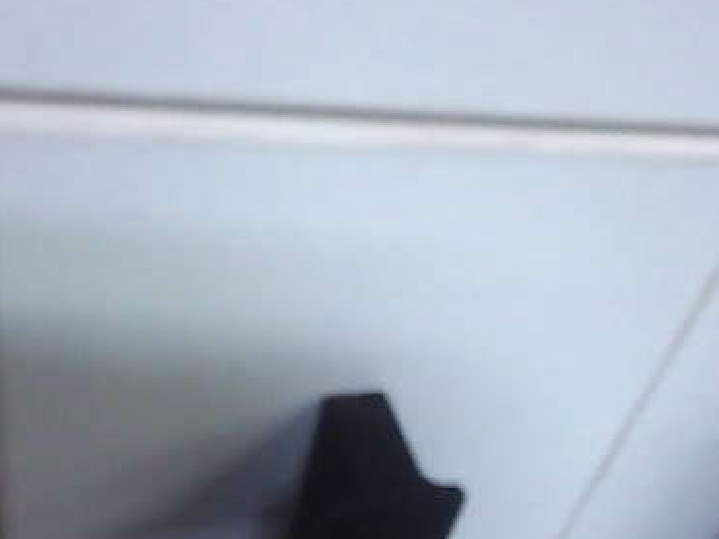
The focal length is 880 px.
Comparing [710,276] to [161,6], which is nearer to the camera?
[161,6]

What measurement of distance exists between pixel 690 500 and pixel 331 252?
66mm

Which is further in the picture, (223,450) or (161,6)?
(223,450)

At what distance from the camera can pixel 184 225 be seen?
64 mm

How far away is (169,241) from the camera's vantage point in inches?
2.54

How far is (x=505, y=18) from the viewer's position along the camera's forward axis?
2.39 inches

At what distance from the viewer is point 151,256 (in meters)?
0.065

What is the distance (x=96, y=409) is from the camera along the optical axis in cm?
7.1

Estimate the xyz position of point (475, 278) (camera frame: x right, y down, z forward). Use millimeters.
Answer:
(10, 1, 75)

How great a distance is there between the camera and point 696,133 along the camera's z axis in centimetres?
7.2

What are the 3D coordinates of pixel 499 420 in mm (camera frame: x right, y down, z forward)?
(14, 15, 87)

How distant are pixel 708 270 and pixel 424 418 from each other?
3.0cm

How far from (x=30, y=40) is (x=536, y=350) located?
5.1cm

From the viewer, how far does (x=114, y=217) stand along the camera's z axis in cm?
6.2

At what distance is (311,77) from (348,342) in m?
0.025

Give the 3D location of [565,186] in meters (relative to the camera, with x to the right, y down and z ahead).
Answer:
(0.017, -0.007, 0.071)

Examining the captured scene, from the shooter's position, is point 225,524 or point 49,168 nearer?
point 49,168

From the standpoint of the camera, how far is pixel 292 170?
0.064 meters

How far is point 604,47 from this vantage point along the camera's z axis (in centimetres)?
6.4
